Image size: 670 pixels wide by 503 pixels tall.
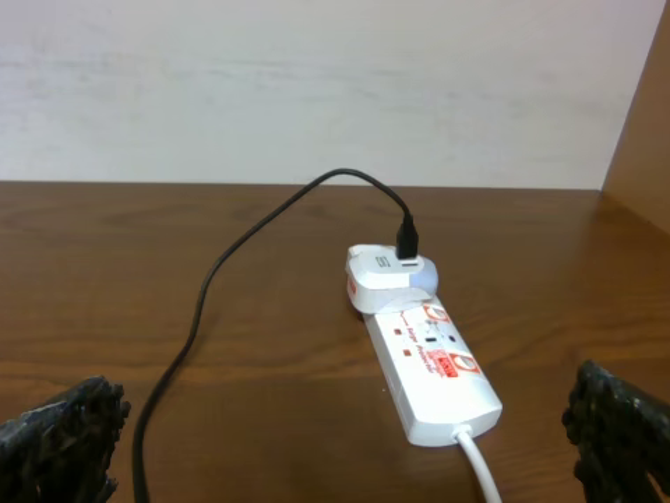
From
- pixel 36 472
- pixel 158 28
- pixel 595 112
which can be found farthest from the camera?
pixel 595 112

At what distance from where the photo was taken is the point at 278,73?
54.2cm

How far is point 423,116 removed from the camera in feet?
1.964

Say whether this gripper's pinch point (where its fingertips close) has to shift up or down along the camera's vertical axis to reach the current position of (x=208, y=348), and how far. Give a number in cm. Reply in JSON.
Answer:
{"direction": "down", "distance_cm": 3.9}

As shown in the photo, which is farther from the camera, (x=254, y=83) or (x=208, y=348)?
(x=254, y=83)

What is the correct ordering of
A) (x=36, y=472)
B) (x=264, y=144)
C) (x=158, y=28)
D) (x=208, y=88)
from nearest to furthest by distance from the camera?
(x=36, y=472), (x=158, y=28), (x=208, y=88), (x=264, y=144)

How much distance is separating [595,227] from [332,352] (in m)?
0.432

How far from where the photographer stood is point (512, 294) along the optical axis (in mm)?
443

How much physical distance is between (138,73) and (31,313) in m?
0.299

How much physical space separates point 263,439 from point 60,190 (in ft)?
1.459

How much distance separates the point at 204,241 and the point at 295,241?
0.096m

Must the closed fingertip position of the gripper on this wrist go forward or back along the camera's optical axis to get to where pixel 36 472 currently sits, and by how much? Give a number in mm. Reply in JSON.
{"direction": "back", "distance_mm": 27}

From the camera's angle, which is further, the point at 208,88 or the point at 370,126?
the point at 370,126

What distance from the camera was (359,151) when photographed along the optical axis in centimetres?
60.8

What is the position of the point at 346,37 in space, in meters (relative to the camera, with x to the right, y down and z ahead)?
(0.014, -0.254, 0.534)

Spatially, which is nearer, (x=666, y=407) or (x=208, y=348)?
(x=666, y=407)

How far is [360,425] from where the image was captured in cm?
29.6

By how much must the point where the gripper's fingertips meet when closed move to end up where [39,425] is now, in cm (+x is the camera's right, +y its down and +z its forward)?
(-4.7, -0.6, -2.2)

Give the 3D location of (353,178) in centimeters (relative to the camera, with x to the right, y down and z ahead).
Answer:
(2.6, -10.3, 63.7)

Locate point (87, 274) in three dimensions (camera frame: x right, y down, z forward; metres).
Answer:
(-0.228, 0.021, 0.412)

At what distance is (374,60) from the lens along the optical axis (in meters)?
0.553

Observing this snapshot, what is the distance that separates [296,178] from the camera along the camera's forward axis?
2.015 feet

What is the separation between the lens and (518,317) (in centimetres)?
41.0

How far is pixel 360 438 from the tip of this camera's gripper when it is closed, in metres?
0.211

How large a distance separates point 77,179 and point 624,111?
2.454ft

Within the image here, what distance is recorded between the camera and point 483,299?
1.416 feet

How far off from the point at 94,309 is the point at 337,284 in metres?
0.211
